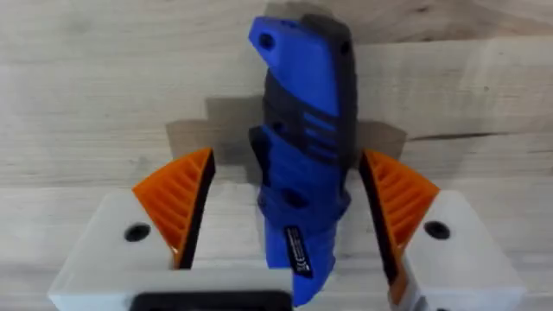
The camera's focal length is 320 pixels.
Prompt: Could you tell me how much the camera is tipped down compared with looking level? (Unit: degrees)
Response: 55

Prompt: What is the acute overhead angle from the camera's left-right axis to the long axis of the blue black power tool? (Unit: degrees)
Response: 85

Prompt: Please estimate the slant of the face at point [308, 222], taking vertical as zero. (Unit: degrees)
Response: 81

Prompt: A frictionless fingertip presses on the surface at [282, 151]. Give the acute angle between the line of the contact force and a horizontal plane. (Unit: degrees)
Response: 69

